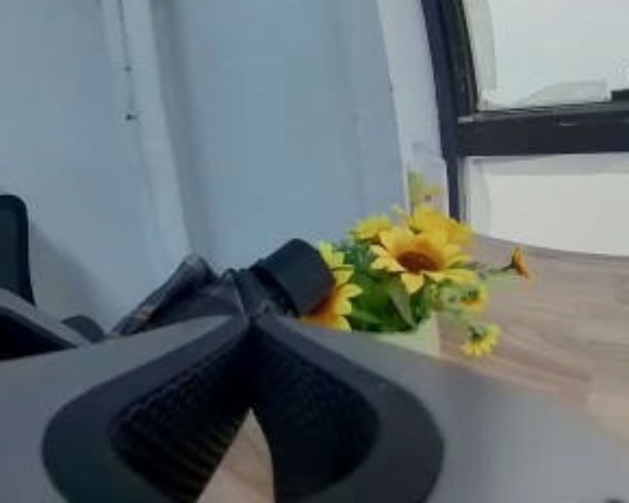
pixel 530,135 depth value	69.3cm
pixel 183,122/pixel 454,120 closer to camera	pixel 454,120
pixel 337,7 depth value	54.1cm
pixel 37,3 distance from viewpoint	70.7cm
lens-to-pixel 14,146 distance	82.9cm
